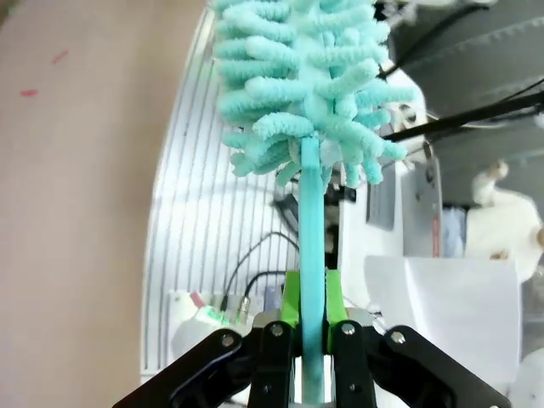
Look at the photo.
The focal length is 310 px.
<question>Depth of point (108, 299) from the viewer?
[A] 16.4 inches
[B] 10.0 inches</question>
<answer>[A]</answer>
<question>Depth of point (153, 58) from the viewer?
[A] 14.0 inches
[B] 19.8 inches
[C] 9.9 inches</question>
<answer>[B]</answer>
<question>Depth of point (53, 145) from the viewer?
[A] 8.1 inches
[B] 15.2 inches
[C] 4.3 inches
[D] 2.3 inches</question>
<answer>[B]</answer>
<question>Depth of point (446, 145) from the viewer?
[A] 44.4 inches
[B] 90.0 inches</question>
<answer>[B]</answer>
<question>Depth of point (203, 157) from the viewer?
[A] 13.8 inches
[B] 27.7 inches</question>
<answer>[B]</answer>
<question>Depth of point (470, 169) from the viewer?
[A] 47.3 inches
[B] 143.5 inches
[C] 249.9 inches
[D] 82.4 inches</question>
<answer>[D]</answer>
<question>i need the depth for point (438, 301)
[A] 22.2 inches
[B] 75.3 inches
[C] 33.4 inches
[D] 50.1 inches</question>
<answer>[A]</answer>
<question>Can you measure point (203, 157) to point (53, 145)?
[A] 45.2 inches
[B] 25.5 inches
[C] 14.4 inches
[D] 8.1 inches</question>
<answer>[C]</answer>
